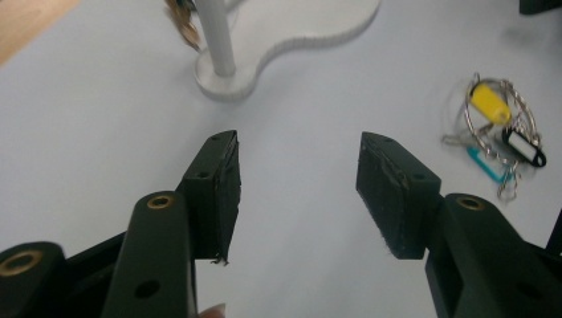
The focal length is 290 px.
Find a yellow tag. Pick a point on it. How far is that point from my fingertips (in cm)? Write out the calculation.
Where the fingertips would meet: at (293, 146), depth ≈ 10.8 cm
Yellow tag: at (491, 105), depth ≈ 28.4 cm
Ahead = object depth − fingertip depth = 28.4 − 10.8 = 17.6 cm
Right of the fingertips ≈ 20.4 cm
Down from the fingertips ≈ -4.9 cm
Total distance = √(ahead² + right² + down²) = √(17.6² + 20.4² + (-4.9)²) = 27.4 cm
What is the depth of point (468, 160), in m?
0.272
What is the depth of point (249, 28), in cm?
28.4
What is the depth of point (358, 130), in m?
0.274
